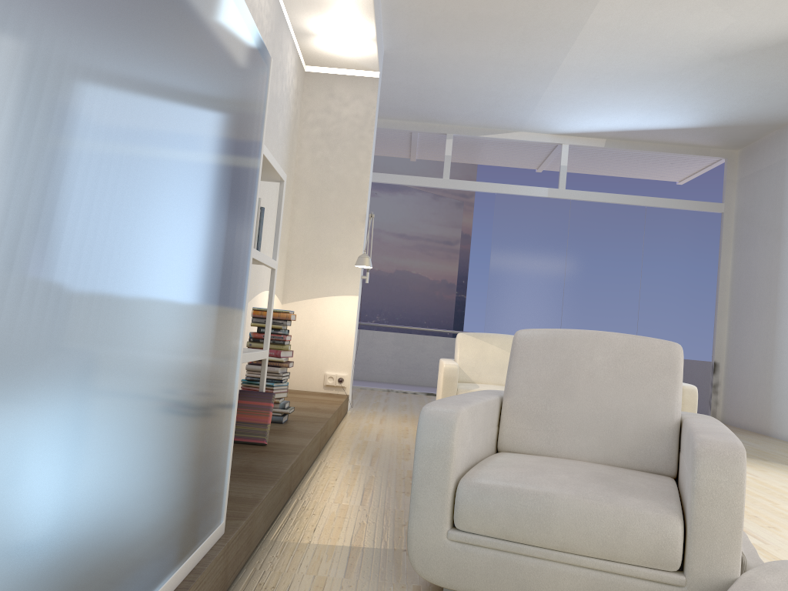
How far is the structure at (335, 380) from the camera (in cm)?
633.8
